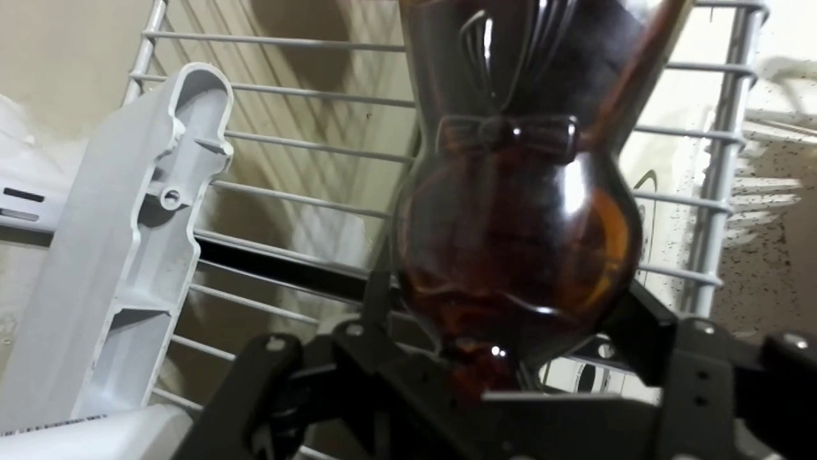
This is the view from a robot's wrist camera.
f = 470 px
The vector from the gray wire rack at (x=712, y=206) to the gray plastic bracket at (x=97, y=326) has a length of 24 cm.
